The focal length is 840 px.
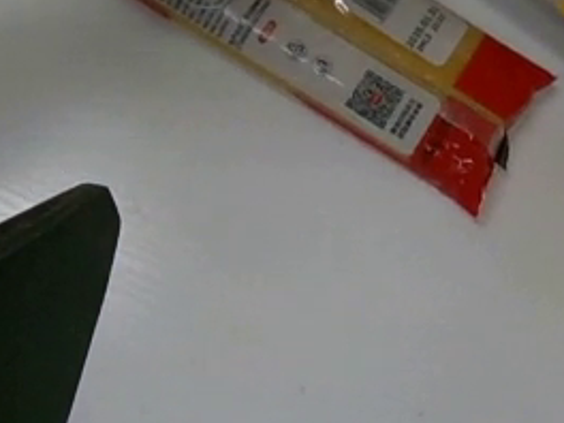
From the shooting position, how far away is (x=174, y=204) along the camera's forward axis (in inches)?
16.82

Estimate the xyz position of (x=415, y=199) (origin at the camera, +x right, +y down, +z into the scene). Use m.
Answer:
(0.069, -0.006, 0.432)

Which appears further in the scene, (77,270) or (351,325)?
(351,325)

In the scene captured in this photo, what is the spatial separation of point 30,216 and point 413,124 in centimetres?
30.5

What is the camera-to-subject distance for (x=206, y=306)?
1.376ft

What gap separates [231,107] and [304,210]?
65 mm

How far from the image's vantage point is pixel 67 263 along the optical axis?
0.14 metres

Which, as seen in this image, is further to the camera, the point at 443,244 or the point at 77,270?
the point at 443,244

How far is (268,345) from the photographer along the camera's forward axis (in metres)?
0.42

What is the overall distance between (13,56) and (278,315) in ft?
0.61

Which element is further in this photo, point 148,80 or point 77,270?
point 148,80

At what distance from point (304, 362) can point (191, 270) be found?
2.76 inches

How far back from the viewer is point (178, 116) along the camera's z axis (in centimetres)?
43.5

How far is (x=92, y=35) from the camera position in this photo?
441 millimetres

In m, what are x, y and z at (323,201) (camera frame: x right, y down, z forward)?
(0.022, -0.005, 0.430)

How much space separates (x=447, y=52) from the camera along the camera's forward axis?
41.8cm

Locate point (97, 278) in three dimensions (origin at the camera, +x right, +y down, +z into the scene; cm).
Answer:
(-3.1, 1.1, 14.9)

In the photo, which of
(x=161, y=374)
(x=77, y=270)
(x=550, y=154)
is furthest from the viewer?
(x=550, y=154)

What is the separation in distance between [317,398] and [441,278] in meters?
0.08

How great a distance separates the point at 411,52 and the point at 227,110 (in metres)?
0.10

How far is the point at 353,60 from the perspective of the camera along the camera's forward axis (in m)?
0.42

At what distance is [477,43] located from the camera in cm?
42.2

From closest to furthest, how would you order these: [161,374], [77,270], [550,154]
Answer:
[77,270], [161,374], [550,154]
